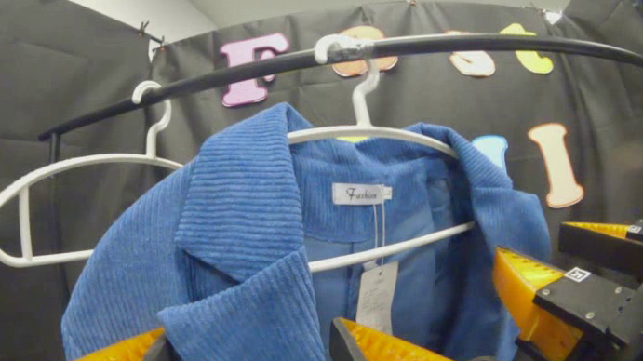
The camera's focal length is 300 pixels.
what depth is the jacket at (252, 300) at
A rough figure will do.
Close to 0.13 m.

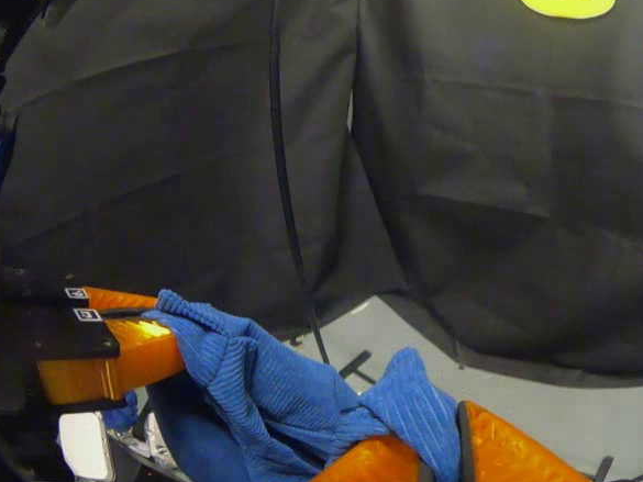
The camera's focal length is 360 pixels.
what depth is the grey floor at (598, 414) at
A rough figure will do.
Close to 0.64 m.

